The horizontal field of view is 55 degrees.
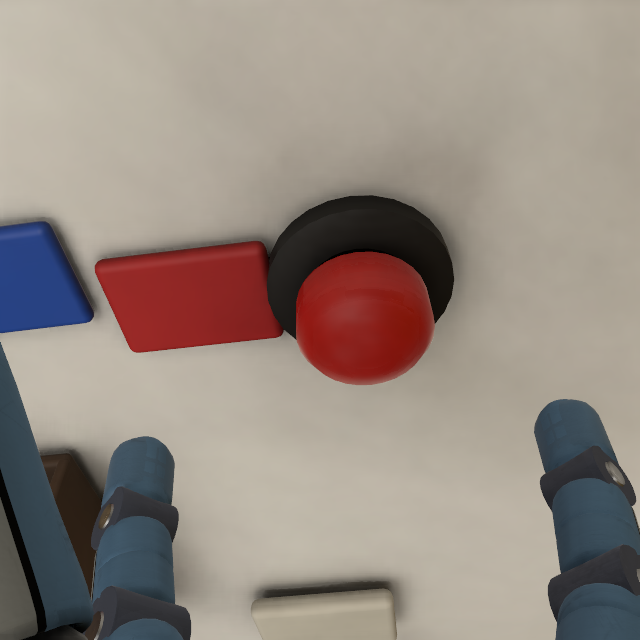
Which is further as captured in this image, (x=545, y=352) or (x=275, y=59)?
(x=545, y=352)

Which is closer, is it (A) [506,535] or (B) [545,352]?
(B) [545,352]

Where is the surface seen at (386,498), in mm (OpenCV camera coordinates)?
(40, 107, 368)

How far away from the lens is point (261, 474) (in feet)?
1.14

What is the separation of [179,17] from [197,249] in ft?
0.28

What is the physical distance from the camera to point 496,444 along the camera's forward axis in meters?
0.34

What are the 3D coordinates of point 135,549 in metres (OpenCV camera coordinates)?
(-0.043, 0.053, 0.142)

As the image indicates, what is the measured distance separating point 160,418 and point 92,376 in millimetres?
42

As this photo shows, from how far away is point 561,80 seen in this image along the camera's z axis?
0.674 feet

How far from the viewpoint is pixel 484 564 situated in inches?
16.70

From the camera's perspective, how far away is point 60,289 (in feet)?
0.81

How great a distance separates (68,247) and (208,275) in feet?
0.19

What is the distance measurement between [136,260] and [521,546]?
1.042 feet

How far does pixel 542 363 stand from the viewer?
29.5 cm

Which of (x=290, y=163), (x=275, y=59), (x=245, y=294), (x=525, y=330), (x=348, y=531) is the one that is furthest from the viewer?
(x=348, y=531)

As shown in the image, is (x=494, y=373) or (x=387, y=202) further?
(x=494, y=373)

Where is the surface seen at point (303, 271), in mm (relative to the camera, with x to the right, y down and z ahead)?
(-6, -19, 240)

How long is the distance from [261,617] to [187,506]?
4.55 inches

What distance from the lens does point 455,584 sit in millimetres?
443

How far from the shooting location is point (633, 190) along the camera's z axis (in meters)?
0.23

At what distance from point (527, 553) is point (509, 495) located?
7.5 centimetres

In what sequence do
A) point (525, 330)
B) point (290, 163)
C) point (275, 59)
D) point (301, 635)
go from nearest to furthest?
point (275, 59), point (290, 163), point (525, 330), point (301, 635)

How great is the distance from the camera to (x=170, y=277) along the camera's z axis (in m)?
0.25
